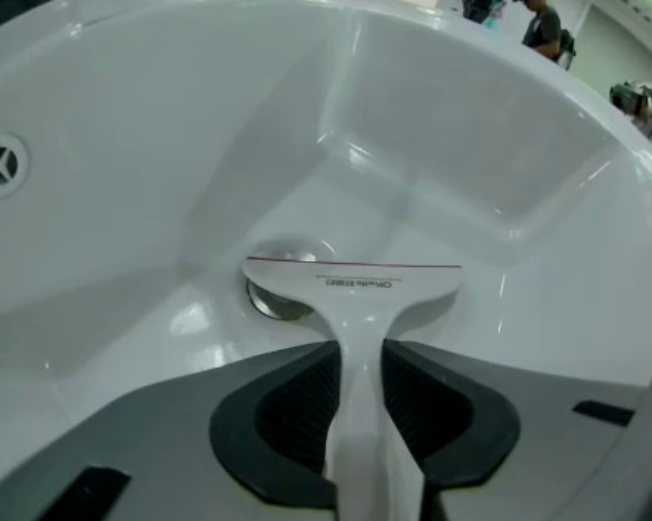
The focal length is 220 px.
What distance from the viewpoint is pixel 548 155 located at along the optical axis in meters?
0.125

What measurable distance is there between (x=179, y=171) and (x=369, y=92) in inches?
7.20

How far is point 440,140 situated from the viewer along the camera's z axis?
174mm

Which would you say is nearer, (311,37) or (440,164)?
(311,37)

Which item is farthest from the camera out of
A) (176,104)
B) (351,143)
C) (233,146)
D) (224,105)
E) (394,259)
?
(351,143)

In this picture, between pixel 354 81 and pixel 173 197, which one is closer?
pixel 173 197

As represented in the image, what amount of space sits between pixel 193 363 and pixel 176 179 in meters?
0.125

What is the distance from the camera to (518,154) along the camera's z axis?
0.141m

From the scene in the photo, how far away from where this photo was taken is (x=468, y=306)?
15.8 cm

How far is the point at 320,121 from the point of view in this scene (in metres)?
0.202

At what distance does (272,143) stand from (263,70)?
5.8cm

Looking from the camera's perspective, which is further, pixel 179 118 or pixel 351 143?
pixel 351 143

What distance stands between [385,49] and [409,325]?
0.798 feet

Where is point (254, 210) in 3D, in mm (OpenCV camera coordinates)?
(-61, -41, 182)

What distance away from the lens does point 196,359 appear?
14.8cm

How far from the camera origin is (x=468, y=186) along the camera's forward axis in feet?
0.599

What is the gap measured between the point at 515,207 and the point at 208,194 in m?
0.268

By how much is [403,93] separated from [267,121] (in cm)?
12.8

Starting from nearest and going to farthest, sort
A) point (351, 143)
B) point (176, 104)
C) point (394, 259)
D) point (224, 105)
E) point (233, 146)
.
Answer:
point (176, 104), point (224, 105), point (233, 146), point (394, 259), point (351, 143)

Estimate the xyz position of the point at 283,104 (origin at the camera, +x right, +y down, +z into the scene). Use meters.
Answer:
(-0.038, -0.128, 0.158)

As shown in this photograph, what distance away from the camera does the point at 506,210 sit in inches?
6.78

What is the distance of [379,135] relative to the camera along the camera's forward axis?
0.657 ft

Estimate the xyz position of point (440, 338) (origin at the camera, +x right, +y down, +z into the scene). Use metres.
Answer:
(0.083, 0.060, 0.149)
